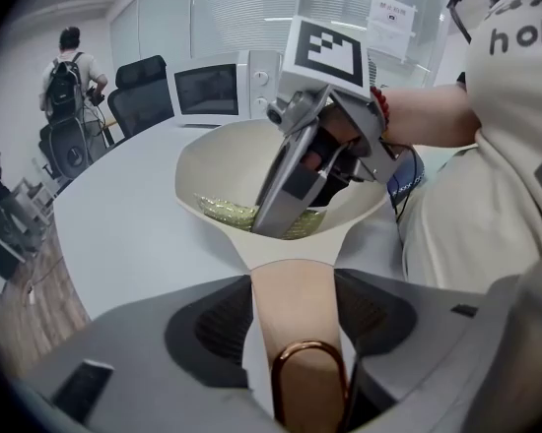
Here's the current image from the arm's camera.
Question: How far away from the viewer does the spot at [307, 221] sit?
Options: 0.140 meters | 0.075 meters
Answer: 0.140 meters

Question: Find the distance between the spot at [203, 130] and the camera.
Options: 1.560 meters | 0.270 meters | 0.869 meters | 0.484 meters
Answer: 0.484 meters

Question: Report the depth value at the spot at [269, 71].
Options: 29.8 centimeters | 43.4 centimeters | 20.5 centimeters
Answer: 29.8 centimeters

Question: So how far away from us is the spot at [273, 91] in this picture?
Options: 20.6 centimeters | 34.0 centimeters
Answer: 34.0 centimeters

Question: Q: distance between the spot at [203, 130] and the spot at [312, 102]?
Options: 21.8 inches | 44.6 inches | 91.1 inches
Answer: 21.8 inches

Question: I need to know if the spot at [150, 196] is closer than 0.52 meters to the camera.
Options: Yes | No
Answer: Yes

